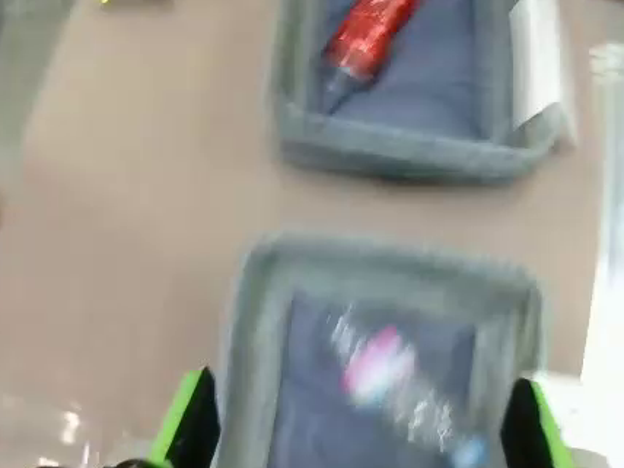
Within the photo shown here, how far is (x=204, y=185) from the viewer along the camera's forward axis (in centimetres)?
52.7

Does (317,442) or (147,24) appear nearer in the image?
(317,442)

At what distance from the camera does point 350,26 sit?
0.524 metres

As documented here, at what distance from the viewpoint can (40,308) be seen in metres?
0.514

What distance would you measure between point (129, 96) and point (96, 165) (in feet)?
0.292

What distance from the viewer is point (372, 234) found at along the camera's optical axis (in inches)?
19.15

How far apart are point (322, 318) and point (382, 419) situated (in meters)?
0.106

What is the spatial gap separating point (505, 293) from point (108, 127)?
45.6cm

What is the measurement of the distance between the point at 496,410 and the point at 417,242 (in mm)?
167

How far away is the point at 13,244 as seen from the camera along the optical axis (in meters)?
0.541

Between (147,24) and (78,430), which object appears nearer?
(78,430)

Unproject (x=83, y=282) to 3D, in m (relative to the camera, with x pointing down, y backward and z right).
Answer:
(0.047, -0.515, -0.239)

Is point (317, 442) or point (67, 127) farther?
point (67, 127)

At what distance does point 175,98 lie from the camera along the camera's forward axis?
0.564 m

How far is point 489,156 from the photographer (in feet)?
1.403

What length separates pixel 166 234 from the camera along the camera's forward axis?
518 millimetres

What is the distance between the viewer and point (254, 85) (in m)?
0.553

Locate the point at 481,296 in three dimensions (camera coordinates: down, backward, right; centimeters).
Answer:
(5.3, -43.3, 14.6)

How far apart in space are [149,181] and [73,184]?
0.319ft

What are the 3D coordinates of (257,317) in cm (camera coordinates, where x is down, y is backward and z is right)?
(7.5, -47.1, -5.0)

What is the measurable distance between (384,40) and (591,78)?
9.14 inches
